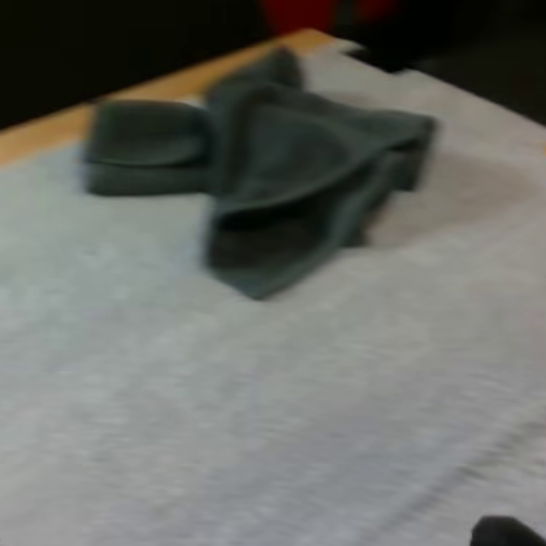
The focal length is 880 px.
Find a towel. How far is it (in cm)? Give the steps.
Pixel: (298, 168)
Edge pixels: (117, 101), (370, 221)
Span in pixels = sqrt((370 - 117)^2 + (221 - 101)^2) = 280 px
Physical span ≈ 20.2 cm
Distance from the camera = focal length * physical span / span in pixels = 880 * 20.2 / 280 = 63.5 cm
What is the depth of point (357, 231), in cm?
57.4
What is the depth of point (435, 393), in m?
0.468
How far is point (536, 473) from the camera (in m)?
0.429
